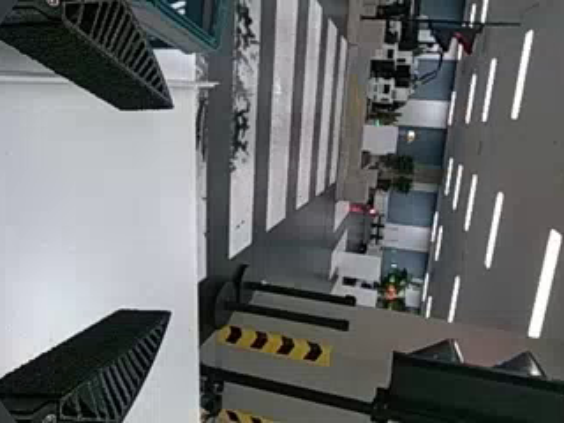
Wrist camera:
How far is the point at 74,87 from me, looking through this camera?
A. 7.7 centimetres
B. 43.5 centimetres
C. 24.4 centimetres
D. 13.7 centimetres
B

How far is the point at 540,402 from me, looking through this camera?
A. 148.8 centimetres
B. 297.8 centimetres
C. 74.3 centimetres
A

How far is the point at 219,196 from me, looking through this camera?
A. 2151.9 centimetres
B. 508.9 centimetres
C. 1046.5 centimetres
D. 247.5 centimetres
D

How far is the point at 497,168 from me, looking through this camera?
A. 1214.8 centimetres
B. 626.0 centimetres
B

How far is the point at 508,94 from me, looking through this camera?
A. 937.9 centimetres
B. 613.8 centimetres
B

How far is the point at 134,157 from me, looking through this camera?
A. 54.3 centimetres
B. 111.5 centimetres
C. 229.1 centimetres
A

